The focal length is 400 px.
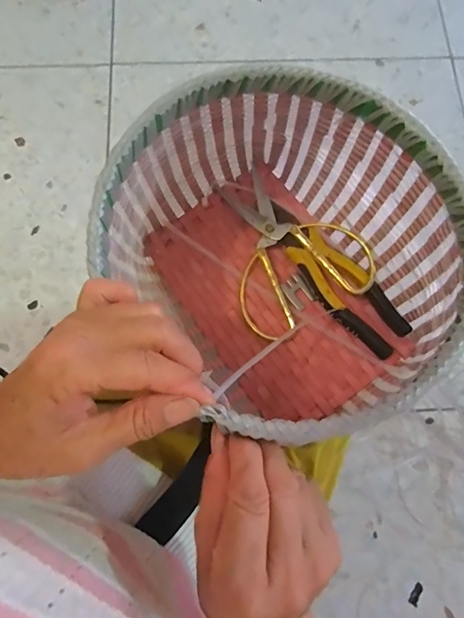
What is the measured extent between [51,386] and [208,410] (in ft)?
0.264

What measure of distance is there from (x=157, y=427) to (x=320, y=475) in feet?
0.773

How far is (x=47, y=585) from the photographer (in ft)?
0.639

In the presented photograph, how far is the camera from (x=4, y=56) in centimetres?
101.6

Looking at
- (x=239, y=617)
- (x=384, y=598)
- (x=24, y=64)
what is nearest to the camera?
(x=239, y=617)

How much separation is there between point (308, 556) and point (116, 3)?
1.300 metres

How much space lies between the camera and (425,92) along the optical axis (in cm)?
101.1

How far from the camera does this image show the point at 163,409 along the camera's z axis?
0.207m

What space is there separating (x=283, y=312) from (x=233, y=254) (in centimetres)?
8.0

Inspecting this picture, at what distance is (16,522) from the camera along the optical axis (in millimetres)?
220

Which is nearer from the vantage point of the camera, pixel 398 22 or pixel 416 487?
pixel 416 487

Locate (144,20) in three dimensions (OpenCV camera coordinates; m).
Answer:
(-0.227, -0.751, 1.039)

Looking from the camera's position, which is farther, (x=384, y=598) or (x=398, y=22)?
(x=398, y=22)

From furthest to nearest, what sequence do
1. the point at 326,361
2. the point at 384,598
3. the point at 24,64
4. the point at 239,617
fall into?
the point at 24,64, the point at 384,598, the point at 326,361, the point at 239,617

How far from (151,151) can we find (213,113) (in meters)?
0.056

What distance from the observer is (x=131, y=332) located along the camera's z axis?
204 mm

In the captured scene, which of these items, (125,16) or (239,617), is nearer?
(239,617)

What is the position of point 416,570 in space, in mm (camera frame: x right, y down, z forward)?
(344, 488, 728)

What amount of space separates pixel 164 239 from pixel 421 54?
1.021 metres

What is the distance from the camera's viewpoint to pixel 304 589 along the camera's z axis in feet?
0.608

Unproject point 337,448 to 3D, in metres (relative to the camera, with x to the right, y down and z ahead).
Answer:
(0.105, 0.138, 0.389)

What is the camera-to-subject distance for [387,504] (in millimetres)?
749

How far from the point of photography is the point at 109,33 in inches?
40.91
